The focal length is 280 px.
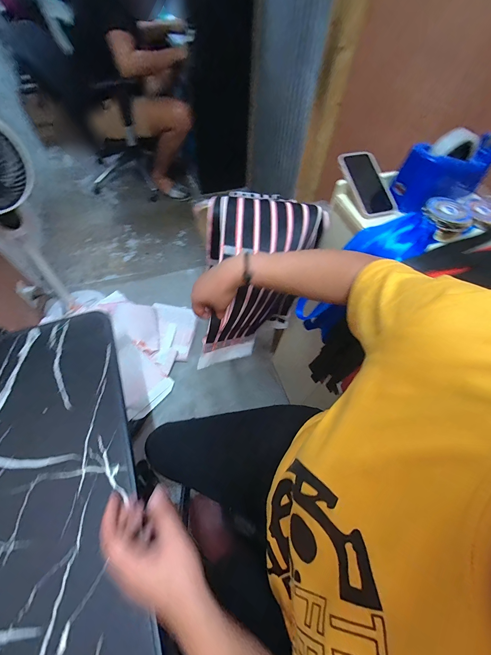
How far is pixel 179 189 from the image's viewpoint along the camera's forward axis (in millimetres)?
1815

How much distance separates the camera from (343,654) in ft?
0.679

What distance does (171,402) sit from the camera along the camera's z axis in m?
1.113

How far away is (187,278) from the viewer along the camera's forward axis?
1.434 meters

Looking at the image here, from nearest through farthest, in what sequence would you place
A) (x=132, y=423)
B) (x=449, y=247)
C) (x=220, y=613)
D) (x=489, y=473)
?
(x=489, y=473) → (x=220, y=613) → (x=449, y=247) → (x=132, y=423)

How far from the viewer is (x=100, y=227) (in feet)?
5.345

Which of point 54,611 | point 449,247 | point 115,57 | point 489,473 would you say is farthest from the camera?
point 115,57

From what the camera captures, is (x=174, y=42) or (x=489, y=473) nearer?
(x=489, y=473)

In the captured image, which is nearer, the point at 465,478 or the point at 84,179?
the point at 465,478

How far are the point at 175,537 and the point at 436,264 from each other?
54.4 cm

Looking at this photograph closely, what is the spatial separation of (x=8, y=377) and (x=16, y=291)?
0.932 m

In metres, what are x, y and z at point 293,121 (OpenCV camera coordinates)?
(0.231, -0.982, 1.322)

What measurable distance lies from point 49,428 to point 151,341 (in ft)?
2.492

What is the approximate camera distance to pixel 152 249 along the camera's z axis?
164.8cm

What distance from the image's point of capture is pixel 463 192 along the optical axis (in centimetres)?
61.8

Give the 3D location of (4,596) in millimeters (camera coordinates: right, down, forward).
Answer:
(-284, 317, 326)

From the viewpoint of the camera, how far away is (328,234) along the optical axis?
62.3cm

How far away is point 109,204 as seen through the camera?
178.3 centimetres

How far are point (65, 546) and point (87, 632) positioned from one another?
0.303 feet

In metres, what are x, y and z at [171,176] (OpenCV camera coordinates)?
(-0.487, -0.991, 1.818)

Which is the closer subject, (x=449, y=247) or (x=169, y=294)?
(x=449, y=247)

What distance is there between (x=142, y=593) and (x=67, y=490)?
18.8 cm

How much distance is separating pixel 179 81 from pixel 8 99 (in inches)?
45.16
